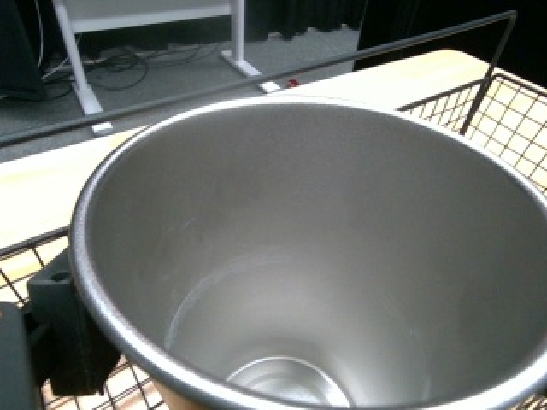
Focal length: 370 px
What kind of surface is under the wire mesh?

A light wooden tabletop

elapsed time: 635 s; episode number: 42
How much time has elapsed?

635 s

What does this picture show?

A close view into an empty, round metal container, with black wire baskets on a light wooden surface around it and white metal legs and cables on the floor behind.

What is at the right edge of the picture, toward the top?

A black wire basket

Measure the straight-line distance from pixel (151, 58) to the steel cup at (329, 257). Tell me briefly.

Approximately 195.9 centimeters.

